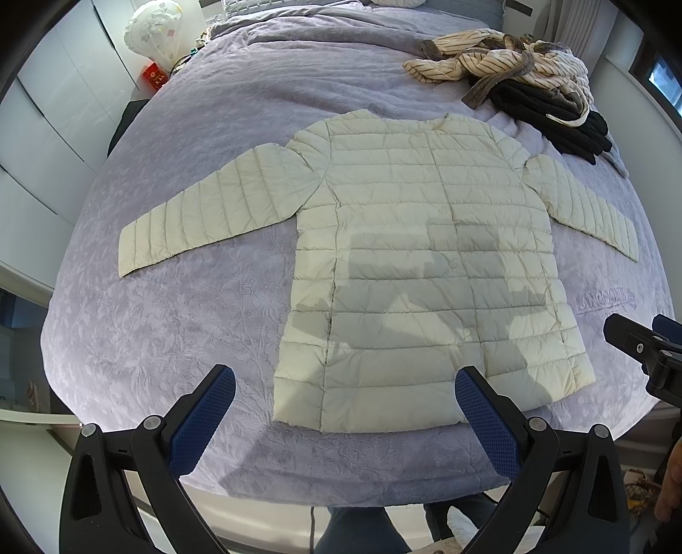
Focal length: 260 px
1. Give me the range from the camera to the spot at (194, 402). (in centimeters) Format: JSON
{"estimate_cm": 7.7}
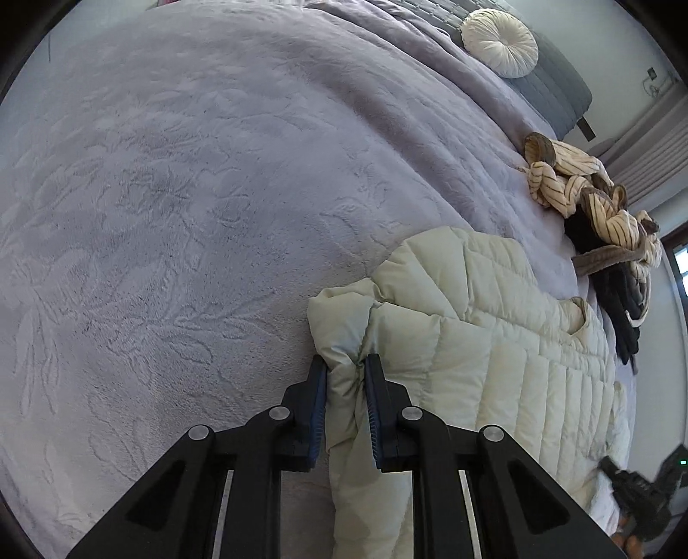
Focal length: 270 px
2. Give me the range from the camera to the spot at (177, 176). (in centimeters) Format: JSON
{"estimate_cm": 12.3}
